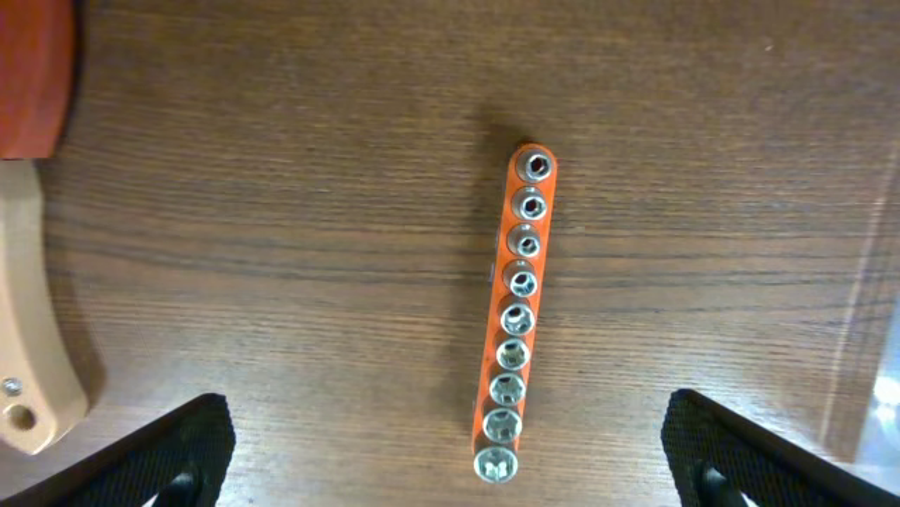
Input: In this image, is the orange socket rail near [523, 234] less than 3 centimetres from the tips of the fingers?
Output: no
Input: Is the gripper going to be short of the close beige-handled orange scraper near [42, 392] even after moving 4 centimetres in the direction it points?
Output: yes
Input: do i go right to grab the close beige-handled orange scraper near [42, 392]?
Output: no
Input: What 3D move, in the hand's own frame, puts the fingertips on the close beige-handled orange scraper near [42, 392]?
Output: left: 15.3 centimetres / down: 4.9 centimetres / forward: 5.8 centimetres
